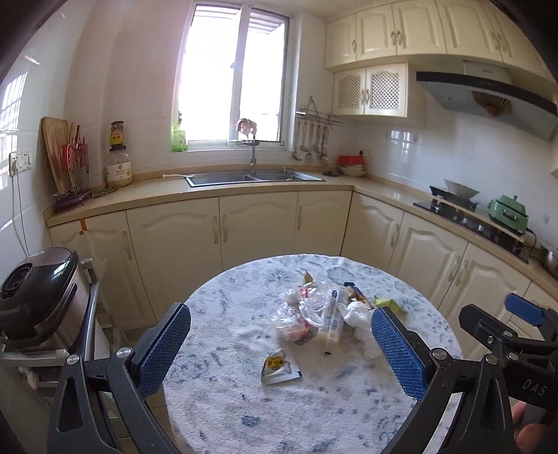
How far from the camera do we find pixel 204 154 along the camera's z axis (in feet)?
4.458

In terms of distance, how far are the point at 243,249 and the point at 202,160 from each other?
700 mm

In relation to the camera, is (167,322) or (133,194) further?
(133,194)

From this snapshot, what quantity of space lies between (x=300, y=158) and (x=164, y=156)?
1.039 meters

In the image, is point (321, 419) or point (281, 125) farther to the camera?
point (281, 125)

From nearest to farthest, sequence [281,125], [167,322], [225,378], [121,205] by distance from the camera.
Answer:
[167,322] < [225,378] < [121,205] < [281,125]

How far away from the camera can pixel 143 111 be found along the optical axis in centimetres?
101.2

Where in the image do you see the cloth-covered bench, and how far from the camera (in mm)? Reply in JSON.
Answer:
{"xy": [244, 402], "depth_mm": 253}

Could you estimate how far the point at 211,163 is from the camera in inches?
55.18

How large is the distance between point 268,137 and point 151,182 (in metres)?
0.986

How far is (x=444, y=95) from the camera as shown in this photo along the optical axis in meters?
0.790

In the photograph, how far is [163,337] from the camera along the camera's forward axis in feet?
0.261

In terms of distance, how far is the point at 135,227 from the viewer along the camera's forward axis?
0.840m

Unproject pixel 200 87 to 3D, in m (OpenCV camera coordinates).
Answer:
(-0.559, -1.069, 1.201)

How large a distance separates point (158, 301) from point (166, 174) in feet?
2.576

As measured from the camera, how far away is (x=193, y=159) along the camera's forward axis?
1334mm

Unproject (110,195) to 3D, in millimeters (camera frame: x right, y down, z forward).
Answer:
(-873, -243, 883)

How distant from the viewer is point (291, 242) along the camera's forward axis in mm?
1314
